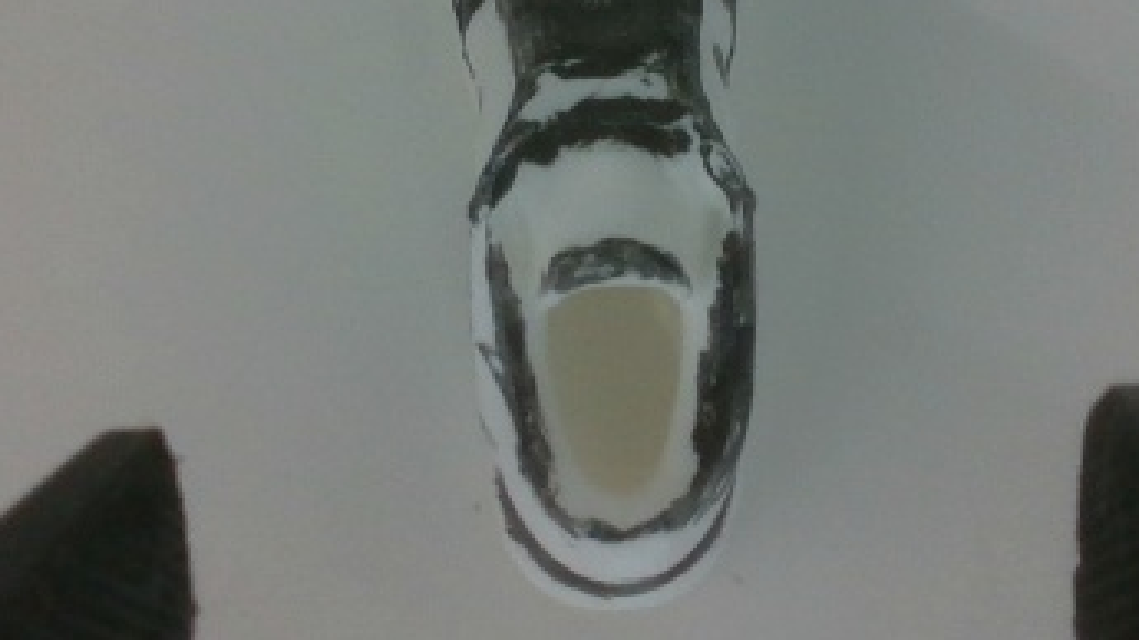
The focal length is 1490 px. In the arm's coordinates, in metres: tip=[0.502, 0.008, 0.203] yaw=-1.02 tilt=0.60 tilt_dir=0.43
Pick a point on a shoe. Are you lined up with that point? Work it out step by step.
Shoe: pixel (612, 209)
Where the gripper would land if lowered straight down: (573, 504)
Error right in the image ≈ 0.005 m
Error up in the image ≈ 0.045 m
Image right, in the arm's axes = (cos(yaw), sin(yaw)) = (cos(-1.02), sin(-1.02)) = (0.523, -0.852)
Image up, in the arm's axes = (-sin(yaw), cos(yaw)) = (0.852, 0.523)
Move = error right × image right + error up × image up = 0.005 × (0.523, -0.852) + 0.045 × (0.852, 0.523) = (0.041, 0.019) m
Target = tip + move = (0.502, 0.008) + (0.041, 0.019) = (0.543, 0.027) m
Distance to move = √(0.041² + 0.019²) = 0.045 m
Lined up (within 0.02 m)? 0.045 ≥ 0.02, so no
